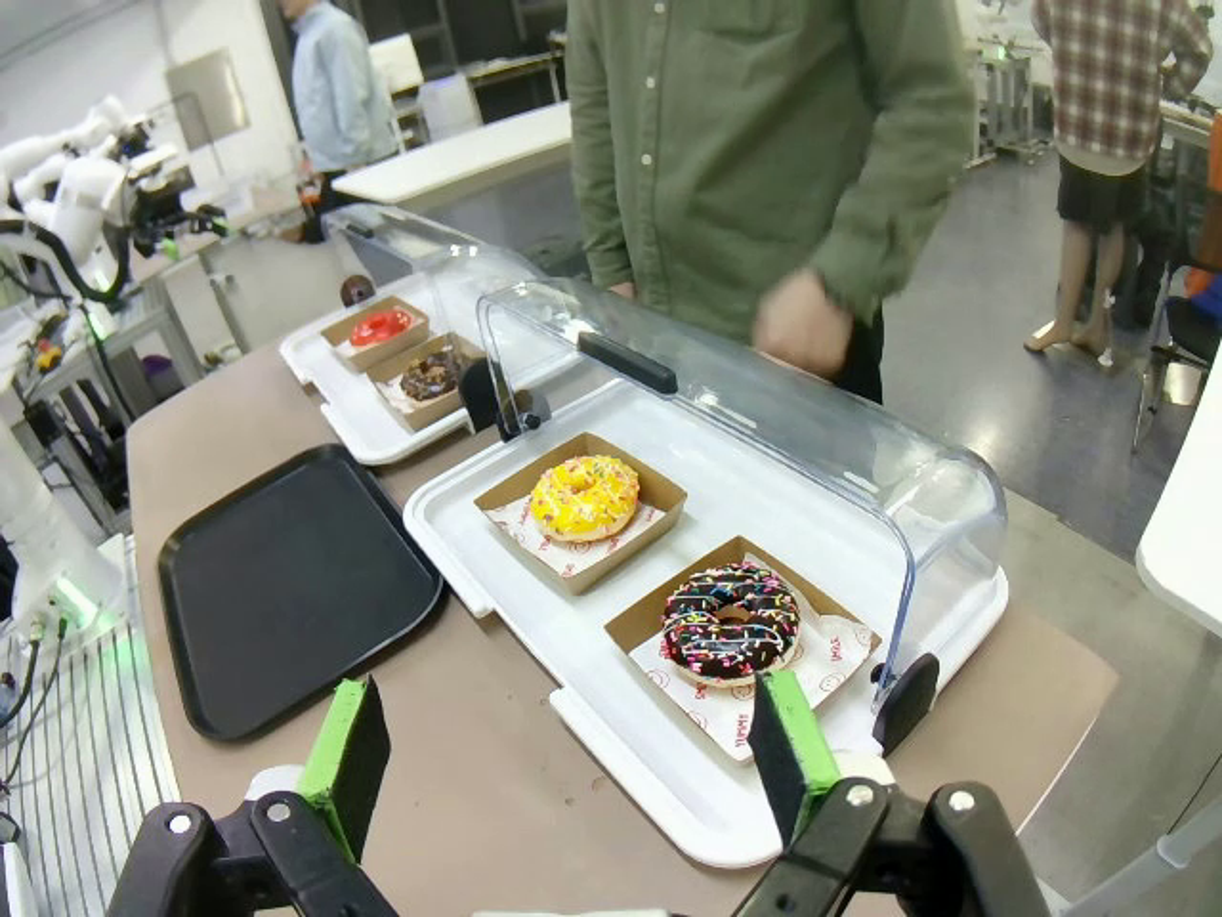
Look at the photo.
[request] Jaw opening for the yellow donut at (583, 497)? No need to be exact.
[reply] The yellow donut at (583, 497): about 9 centimetres.
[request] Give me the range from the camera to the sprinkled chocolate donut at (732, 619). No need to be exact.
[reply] Around 44 centimetres.
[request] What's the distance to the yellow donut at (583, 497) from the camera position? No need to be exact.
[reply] The camera is 57 centimetres from the yellow donut at (583, 497).
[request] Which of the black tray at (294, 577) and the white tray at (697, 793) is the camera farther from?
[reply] It's the black tray.
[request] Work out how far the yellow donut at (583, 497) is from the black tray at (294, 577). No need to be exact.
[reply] Looks like 29 centimetres.
